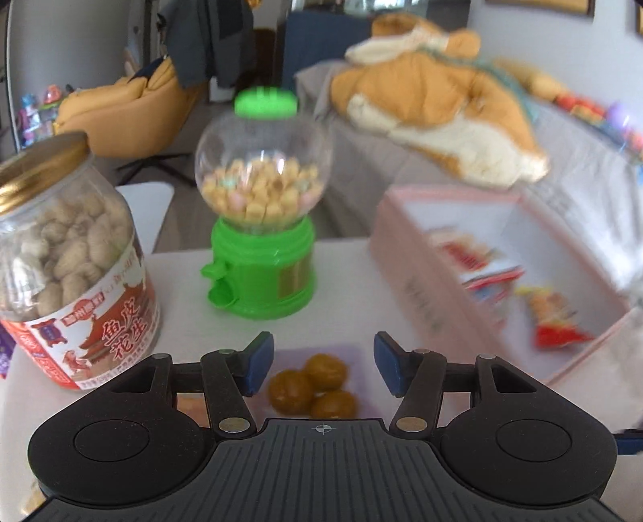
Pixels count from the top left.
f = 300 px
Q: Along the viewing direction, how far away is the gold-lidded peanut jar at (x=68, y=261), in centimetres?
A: About 11 centimetres
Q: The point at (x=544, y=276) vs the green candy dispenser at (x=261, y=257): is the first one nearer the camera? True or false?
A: False
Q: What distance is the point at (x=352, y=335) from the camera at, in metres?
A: About 0.21 metres
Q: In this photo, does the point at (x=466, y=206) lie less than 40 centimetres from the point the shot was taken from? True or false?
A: True
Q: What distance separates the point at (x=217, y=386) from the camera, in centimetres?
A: About 8 centimetres
